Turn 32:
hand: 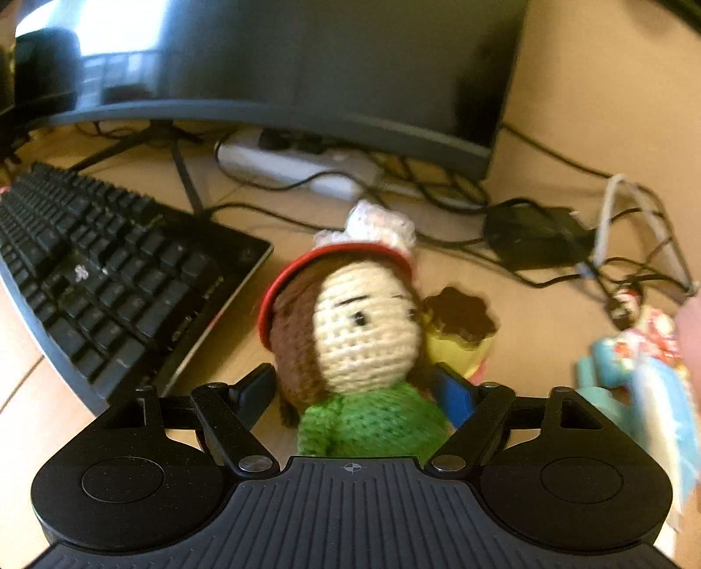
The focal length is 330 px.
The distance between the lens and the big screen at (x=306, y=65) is 15.9 cm.
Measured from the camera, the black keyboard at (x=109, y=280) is 14.6 cm away.
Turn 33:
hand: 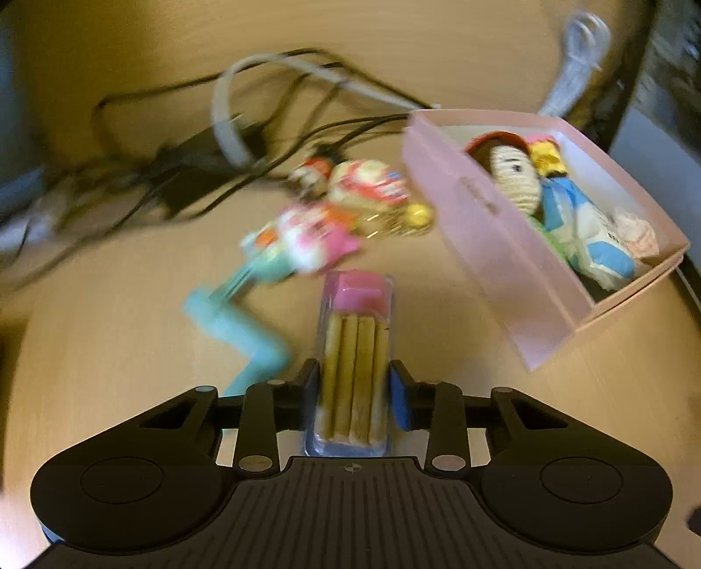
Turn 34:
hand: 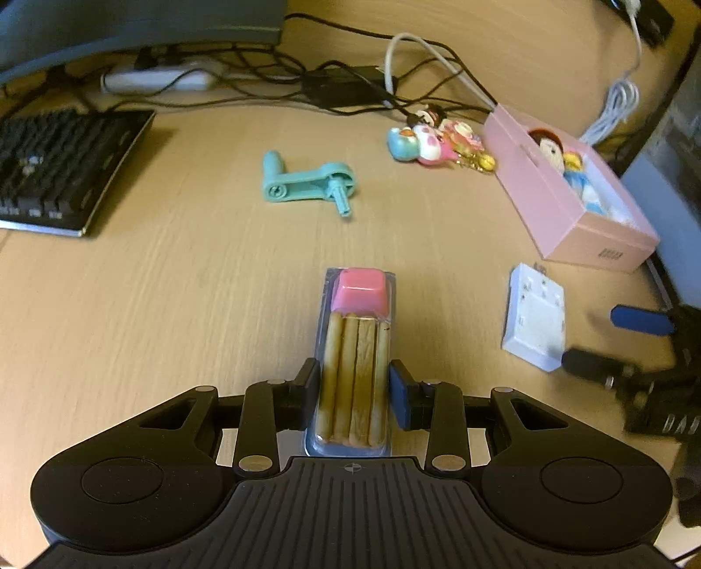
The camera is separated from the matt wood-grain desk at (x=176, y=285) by 17.7 cm.
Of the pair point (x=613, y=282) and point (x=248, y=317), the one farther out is point (x=613, y=282).
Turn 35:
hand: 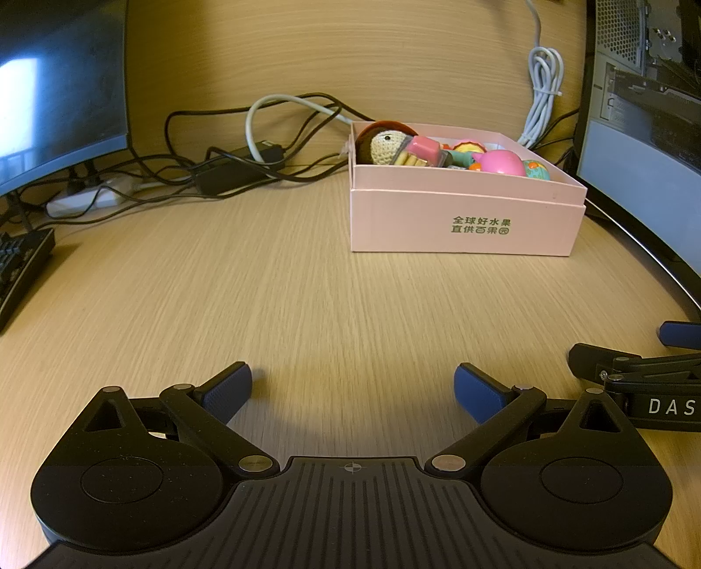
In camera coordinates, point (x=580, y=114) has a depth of 29.4 cm.
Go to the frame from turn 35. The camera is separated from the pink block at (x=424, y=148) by 25.5 cm.
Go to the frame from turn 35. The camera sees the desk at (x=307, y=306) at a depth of 19.9 cm.
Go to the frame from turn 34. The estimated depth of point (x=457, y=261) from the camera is 24.2 cm.
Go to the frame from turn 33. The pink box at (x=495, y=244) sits 17.5 cm from the camera.
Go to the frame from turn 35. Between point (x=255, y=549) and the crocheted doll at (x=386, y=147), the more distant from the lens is the crocheted doll at (x=386, y=147).
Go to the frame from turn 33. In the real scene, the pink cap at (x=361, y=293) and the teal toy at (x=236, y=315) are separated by 7.1 cm, point to point.
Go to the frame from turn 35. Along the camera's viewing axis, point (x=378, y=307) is 19.9 cm out.
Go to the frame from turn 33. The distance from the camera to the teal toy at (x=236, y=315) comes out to 17.3 cm.
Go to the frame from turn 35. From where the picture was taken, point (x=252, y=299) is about 20.3 cm away.
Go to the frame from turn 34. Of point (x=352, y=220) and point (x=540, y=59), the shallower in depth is point (x=352, y=220).
